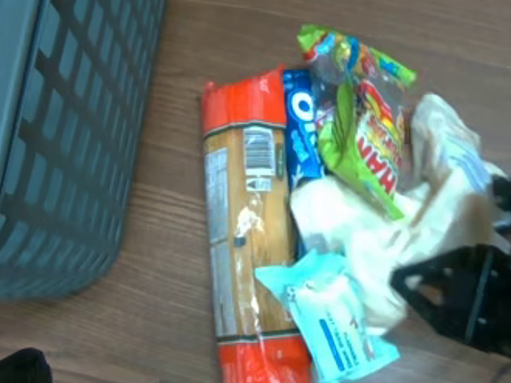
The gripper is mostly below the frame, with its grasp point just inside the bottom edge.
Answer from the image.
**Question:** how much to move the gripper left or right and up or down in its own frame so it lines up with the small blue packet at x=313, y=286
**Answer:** right: 0.3 centimetres, down: 16.5 centimetres

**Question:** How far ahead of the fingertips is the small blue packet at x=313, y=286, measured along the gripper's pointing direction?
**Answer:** roughly 26.0 centimetres

